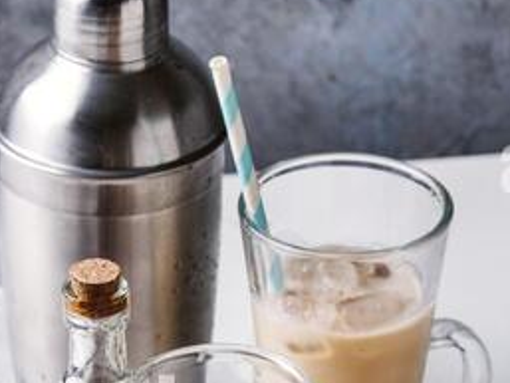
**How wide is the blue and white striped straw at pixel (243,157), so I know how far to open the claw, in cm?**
0.7 centimetres

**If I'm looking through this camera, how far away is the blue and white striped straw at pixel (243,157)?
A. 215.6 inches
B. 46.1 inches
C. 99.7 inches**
B

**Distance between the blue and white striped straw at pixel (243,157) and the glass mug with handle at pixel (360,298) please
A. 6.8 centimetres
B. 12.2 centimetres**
A

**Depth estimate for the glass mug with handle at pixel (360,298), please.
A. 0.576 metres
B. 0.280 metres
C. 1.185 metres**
C

